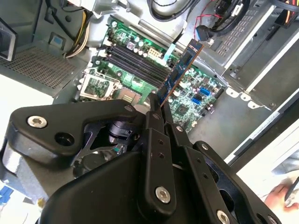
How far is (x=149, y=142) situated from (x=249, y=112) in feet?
0.835

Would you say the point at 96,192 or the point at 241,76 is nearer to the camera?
the point at 96,192

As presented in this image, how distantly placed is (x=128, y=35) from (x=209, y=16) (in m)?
0.140

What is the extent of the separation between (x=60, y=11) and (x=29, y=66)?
0.125 m

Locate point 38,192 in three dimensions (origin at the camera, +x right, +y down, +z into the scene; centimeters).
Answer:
(-3.7, 2.7, 6.1)

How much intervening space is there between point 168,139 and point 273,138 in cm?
19.5

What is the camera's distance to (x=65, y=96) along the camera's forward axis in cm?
28.1

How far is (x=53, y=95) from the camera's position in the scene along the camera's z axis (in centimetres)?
21.7

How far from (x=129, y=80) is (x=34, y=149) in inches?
11.81

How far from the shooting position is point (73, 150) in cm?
6.7

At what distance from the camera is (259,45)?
1.103 feet

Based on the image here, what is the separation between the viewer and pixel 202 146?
0.378ft

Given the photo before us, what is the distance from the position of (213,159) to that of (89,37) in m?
0.302

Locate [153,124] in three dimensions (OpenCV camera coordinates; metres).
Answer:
(0.003, 0.008, 0.116)

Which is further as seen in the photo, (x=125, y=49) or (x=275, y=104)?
(x=125, y=49)

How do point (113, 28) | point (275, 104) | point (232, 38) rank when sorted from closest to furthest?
point (232, 38), point (275, 104), point (113, 28)

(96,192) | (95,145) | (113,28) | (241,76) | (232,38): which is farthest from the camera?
(241,76)

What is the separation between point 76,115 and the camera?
0.083m

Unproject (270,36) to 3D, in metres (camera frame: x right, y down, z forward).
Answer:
(0.214, -0.132, 0.321)

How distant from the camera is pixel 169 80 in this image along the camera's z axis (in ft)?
0.483

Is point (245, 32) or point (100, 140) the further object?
point (245, 32)

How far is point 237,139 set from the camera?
287 millimetres

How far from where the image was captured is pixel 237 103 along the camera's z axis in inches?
12.65
